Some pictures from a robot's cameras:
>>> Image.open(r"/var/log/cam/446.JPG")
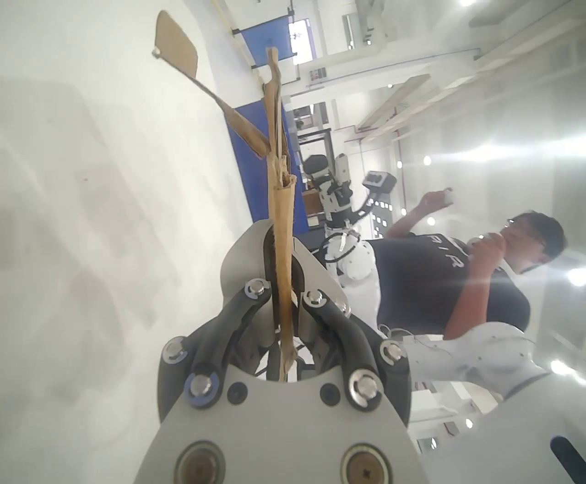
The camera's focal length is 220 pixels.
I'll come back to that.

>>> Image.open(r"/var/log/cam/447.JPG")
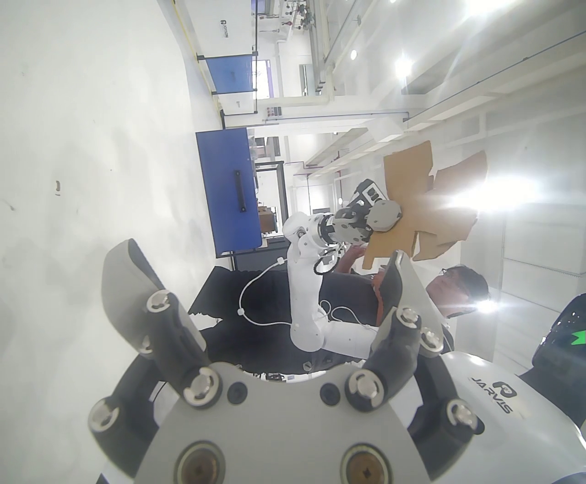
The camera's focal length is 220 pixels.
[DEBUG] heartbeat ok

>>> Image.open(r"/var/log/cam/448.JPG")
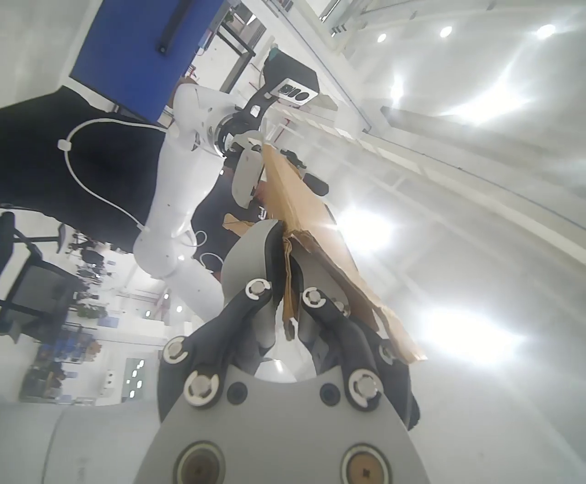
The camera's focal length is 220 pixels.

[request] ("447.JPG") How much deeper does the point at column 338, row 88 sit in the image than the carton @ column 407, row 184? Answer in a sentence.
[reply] The point at column 338, row 88 is more remote from the camera than the carton @ column 407, row 184 by 572 cm.
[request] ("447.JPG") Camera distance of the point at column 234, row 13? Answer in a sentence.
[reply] The point at column 234, row 13 appears at a camera distance of 305 cm.
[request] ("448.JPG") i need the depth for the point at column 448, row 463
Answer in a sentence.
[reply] In camera coordinates, the point at column 448, row 463 has a depth of 244 cm.
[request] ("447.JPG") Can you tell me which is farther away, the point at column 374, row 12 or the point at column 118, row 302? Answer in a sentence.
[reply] Given the point at column 374, row 12 and the point at column 118, row 302, the farther one from the lens is the point at column 374, row 12.
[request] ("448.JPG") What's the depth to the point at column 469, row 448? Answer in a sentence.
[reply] The depth of the point at column 469, row 448 is 241 cm.
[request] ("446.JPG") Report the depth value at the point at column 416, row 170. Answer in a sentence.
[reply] The distance from the camera to the point at column 416, row 170 is 645 cm.
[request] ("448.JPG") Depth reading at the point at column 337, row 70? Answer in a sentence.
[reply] The point at column 337, row 70 appears at a camera distance of 519 cm.
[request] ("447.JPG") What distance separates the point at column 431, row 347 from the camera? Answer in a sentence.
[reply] As far as I can tell, the point at column 431, row 347 is 8 cm from the camera.
